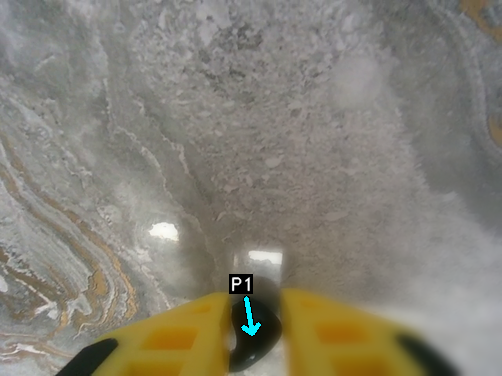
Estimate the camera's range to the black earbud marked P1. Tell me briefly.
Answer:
Somewhere near 9.2cm.
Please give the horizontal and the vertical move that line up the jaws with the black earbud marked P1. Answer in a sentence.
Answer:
Shift it 0.1cm left and 0.7cm down.
